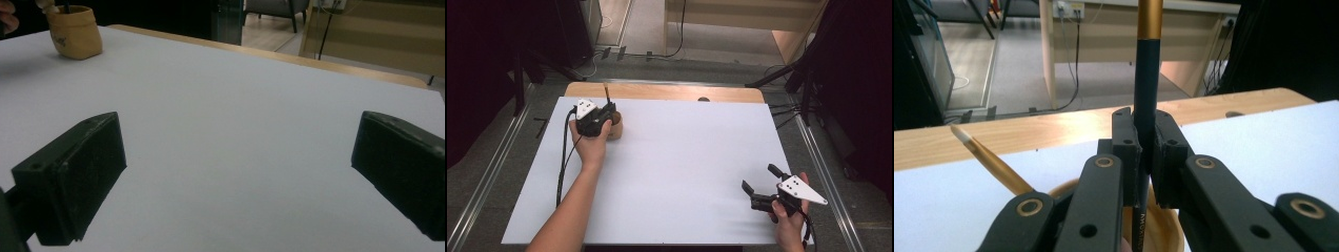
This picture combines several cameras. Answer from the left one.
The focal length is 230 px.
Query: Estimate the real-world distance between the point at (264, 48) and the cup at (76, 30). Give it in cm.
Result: approx. 250.0 centimeters
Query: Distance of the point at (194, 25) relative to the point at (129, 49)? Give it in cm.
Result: approx. 118.6 centimeters
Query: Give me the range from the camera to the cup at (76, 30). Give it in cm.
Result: approx. 38.8 centimeters
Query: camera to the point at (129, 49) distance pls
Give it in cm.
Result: approx. 46.7 centimeters
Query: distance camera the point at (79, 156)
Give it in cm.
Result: approx. 6.5 centimeters
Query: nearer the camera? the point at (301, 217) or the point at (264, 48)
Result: the point at (301, 217)
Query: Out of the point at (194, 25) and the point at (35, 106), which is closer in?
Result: the point at (35, 106)
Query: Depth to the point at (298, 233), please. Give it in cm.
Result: approx. 15.9 centimeters
